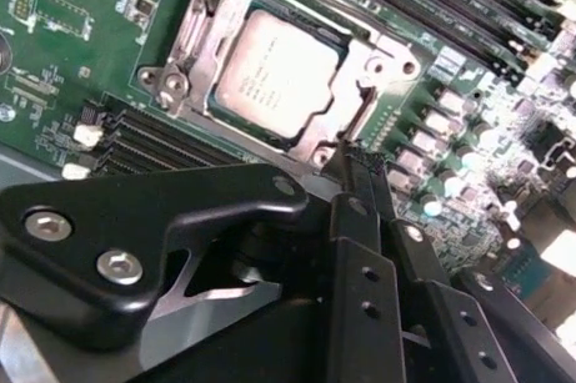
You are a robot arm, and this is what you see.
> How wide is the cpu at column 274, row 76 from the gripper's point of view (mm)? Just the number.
44
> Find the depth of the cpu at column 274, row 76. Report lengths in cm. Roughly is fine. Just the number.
20
